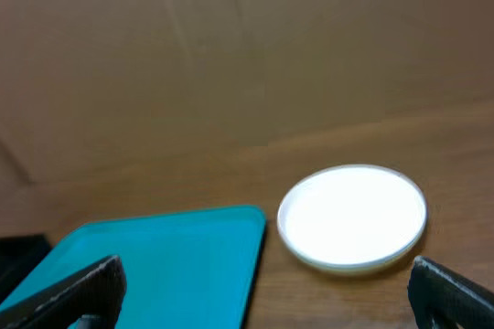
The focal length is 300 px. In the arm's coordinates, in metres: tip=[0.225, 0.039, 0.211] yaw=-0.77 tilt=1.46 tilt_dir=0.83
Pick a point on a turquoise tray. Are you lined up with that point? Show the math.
Turquoise tray: pixel (187, 251)
Going straight down, the gripper lands: below the picture
Offset right in the picture ≈ -0.189 m
Offset up in the picture ≈ 0.248 m
Picture right, in the arm's axes = (cos(yaw), sin(yaw)) = (cos(-0.77), sin(-0.77)) = (0.718, -0.696)
Picture up, in the arm's axes = (-sin(yaw), cos(yaw)) = (0.696, 0.718)
Move = offset right × picture right + offset up × picture up = -0.189 × (0.718, -0.696) + 0.248 × (0.696, 0.718) = (0.037, 0.310) m
New position = tip + move = (0.225, 0.039) + (0.037, 0.310) = (0.262, 0.349) m
Length of the move = √(0.037² + 0.310²) = 0.312 m
Lined up (within 0.02 m)? 0.312 ≥ 0.02, so no
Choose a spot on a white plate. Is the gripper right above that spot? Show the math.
White plate: pixel (352, 210)
Going straight down, the gripper lands: below the picture
Offset right in the picture ≈ 0.060 m
Offset up in the picture ≈ 0.254 m
Picture right, in the arm's axes = (cos(yaw), sin(yaw)) = (cos(-0.77), sin(-0.77)) = (0.718, -0.696)
Picture up, in the arm's axes = (-sin(yaw), cos(yaw)) = (0.696, 0.718)
Move = offset right × picture right + offset up × picture up = 0.060 × (0.718, -0.696) + 0.254 × (0.696, 0.718) = (0.220, 0.141) m
New position = tip + move = (0.225, 0.039) + (0.220, 0.141) = (0.445, 0.180) m
Length of the move = √(0.220² + 0.141²) = 0.261 m
Lined up (within 0.02 m)? 0.261 ≥ 0.02, so no
